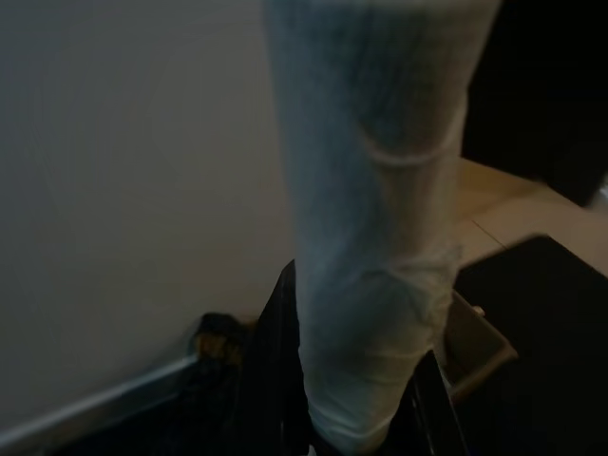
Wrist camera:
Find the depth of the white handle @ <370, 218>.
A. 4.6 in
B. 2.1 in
B
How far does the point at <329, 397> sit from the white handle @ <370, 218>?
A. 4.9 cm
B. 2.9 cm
B
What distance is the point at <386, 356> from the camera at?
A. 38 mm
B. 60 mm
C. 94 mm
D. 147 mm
B
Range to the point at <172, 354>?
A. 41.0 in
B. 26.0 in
B
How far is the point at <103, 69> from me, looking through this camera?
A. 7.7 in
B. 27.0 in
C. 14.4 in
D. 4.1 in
C
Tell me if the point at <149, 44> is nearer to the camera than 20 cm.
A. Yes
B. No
B
